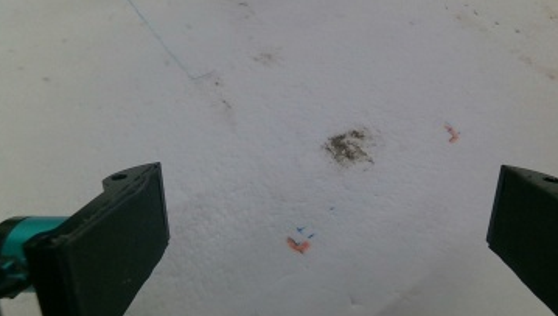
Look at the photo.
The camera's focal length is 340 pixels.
**Question:** Between the point at (435, 276) and the point at (537, 7), what's closest to the camera?
**Answer:** The point at (435, 276)

**Question:** Between the point at (238, 50) and the point at (103, 288), what's closest to the camera?
**Answer:** The point at (103, 288)

**Question:** Between the point at (439, 249) and the point at (543, 293), what's closest to the camera?
**Answer:** The point at (543, 293)

**Question:** Please tell me the depth of the point at (198, 312) as seen from the camera. Use inches. Roughly is fine.
**Answer:** 5 in

